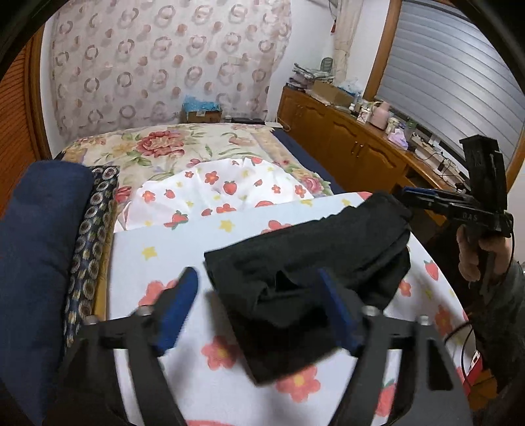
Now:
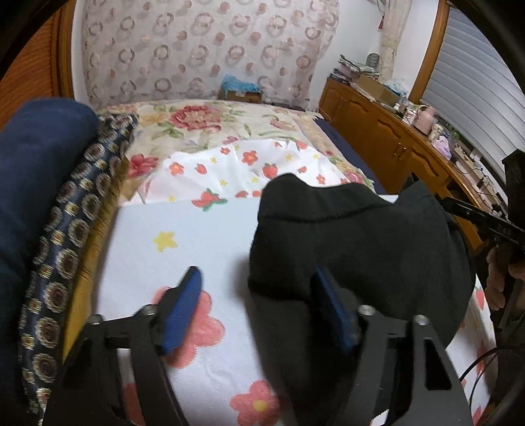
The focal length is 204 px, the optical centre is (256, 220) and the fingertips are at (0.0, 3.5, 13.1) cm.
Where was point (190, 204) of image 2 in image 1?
[164, 226]
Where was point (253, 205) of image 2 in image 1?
[217, 220]
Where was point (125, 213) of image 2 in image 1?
[119, 238]
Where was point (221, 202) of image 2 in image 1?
[190, 221]
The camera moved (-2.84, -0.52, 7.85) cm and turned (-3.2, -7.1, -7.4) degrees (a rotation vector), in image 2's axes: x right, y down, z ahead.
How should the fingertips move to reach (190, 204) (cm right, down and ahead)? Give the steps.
Match in image 1: (164, 226)
Lens distortion: small
Corrected for the turn = (164, 226) rotated by (3.2, 7.1, 7.4) degrees = (193, 205)
Parallax in x = 193 − 190 = 3 px, too small to triangulate
Depth by eye ≈ 16.4 cm
Right of the camera ≈ -5.5 cm
Down from the camera ≈ -1.3 cm
Offset = (right, down, depth) − fingertips = (-5.5, -1.3, 16.4) − (0.0, 3.5, 13.1) = (-5.5, -4.8, 3.3) cm
Between the fingers? no
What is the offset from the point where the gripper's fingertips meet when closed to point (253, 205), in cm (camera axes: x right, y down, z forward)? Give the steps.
Match in image 1: (217, 220)
Lens distortion: small
Corrected for the turn = (217, 220) rotated by (3.2, 7.1, 7.4) degrees = (244, 205)
Parallax in x = 244 − 253 = -9 px, too small to triangulate
Depth by eye ≈ 17.9 cm
Right of the camera = (x − centre x) × depth ÷ focal length = (253 − 256) × 17.9 ÷ 204 = -0.3 cm
Down from the camera = (y − centre y) × depth ÷ focal length = (205 − 220) × 17.9 ÷ 204 = -1.3 cm
Offset = (right, down, depth) − fingertips = (-0.3, -1.3, 17.9) − (0.0, 3.5, 13.1) = (-0.3, -4.8, 4.8) cm
Between the fingers? no
